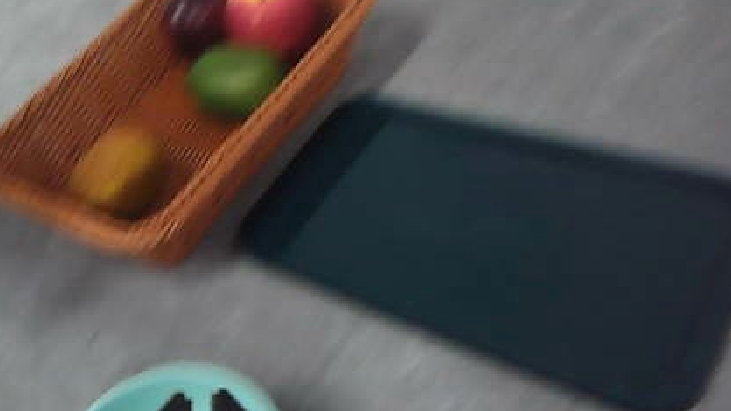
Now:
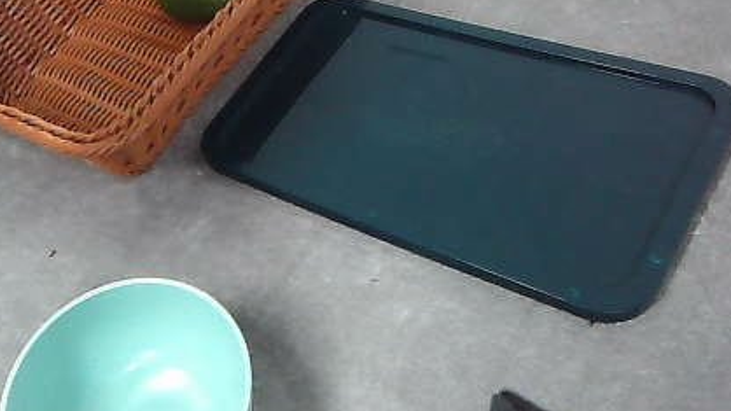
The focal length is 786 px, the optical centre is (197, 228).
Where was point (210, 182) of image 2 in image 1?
[248, 272]
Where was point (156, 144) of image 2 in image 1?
[193, 237]
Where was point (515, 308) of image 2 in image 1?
[557, 403]
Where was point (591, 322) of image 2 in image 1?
out of view
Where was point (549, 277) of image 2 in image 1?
[588, 372]
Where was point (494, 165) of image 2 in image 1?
[527, 260]
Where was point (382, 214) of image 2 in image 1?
[418, 306]
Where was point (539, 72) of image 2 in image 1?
[568, 170]
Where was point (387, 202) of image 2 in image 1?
[423, 294]
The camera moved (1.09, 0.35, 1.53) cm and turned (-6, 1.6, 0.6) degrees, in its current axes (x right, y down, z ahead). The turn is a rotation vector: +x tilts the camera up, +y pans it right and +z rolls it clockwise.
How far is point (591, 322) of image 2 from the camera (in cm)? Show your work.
Same point in image 1: out of view, so can't triangulate
Estimated depth ≈ 37.0 cm
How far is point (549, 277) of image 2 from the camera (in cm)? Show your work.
Same point in image 1: (588, 372)
Lens distortion: small
With the camera's turn undone = (588, 372) rotated by (6, -1.6, -0.6) degrees = (557, 283)
Disparity in x = 557 - 549 = 8 px, too small to triangulate
Estimated depth ≈ 38.5 cm
